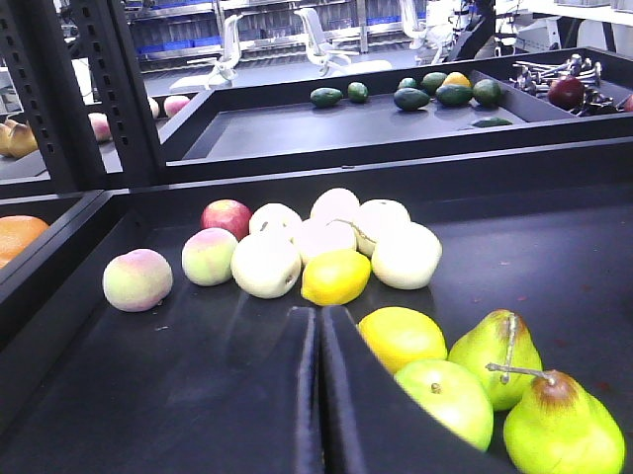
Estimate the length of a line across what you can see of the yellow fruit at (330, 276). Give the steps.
Actual size ≈ 8.2 cm
Endpoints: (301, 280), (369, 273)
Apparent size = √((369 - 301)² + (280 - 273)²) = 68 px
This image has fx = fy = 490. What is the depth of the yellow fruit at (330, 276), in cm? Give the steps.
Distance from the camera = focal length · actual size / apparent size = 490 · 8.2 / 68 = 59.1 cm
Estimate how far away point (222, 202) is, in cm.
73.4
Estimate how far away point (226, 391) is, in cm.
48.5
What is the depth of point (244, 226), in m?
0.727
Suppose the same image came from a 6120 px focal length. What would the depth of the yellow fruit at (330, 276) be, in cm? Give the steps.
Distance from the camera = focal length · actual size / apparent size = 6120 · 8.2 / 68 = 738.0 cm
